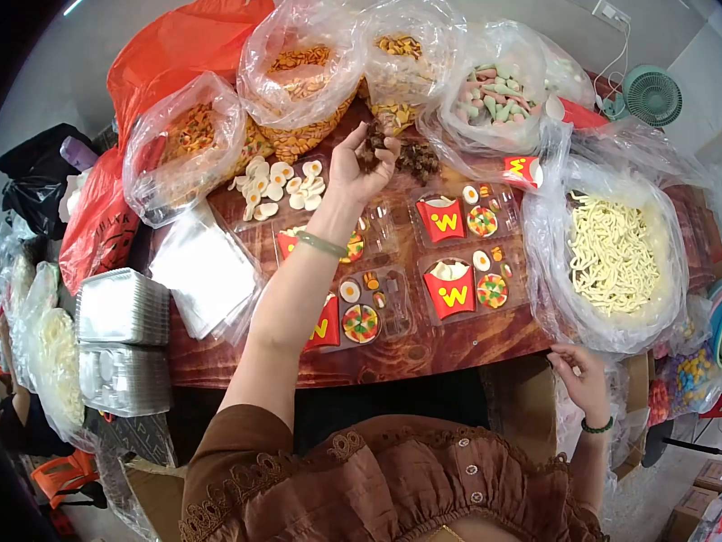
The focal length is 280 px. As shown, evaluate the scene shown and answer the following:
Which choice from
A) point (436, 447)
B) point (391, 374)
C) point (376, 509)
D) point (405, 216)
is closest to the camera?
point (376, 509)

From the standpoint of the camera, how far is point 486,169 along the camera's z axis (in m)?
0.480

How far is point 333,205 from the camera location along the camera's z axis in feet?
1.115

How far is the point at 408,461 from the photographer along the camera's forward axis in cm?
20.3

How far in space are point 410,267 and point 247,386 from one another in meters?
0.304

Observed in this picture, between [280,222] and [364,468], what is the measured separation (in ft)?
1.352

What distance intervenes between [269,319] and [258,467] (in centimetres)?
19.0

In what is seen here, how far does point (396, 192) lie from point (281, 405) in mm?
392

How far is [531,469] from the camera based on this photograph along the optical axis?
0.203 metres

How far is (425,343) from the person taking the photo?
421 millimetres

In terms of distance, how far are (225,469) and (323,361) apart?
0.294 m

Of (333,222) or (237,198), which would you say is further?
(237,198)

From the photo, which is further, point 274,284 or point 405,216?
point 405,216

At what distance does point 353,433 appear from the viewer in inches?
8.23

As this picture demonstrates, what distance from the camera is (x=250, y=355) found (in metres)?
0.298

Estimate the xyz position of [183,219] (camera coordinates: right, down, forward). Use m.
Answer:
(-0.372, -0.107, 0.483)

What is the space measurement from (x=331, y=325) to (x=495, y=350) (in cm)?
27.2

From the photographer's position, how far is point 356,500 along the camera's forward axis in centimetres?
15.2

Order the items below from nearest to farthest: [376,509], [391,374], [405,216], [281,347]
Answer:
[376,509]
[281,347]
[391,374]
[405,216]

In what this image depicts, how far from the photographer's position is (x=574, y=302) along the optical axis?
0.384m

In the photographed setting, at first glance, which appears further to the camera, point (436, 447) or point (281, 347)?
point (281, 347)

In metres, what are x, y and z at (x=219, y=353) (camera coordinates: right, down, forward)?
(-0.262, 0.146, 0.442)

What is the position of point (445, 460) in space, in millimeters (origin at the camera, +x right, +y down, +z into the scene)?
(80, 193, 223)
